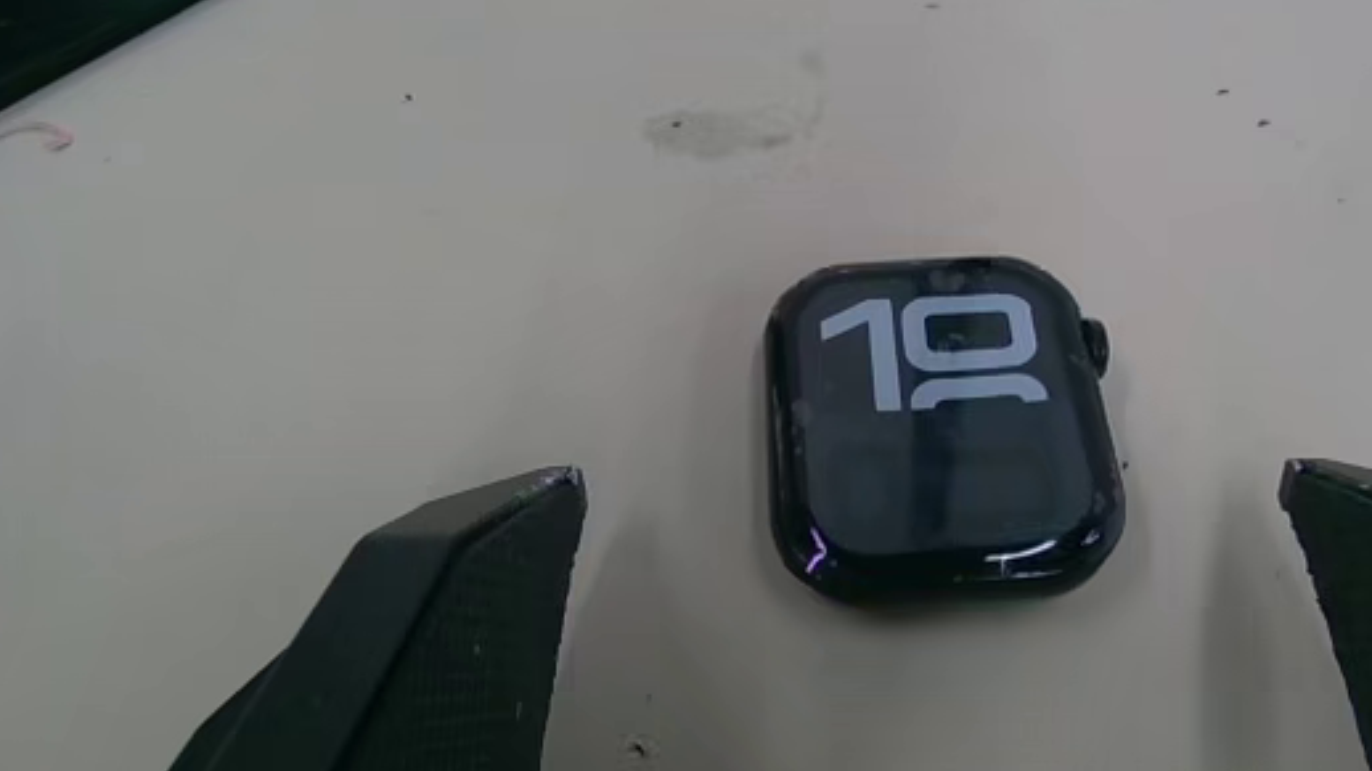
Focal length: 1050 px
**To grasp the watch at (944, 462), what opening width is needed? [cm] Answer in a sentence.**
Edge to edge, the watch at (944, 462) spans 3.5 centimeters.

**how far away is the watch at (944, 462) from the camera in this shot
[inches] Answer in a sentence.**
The range from the camera to the watch at (944, 462) is 4.1 inches.

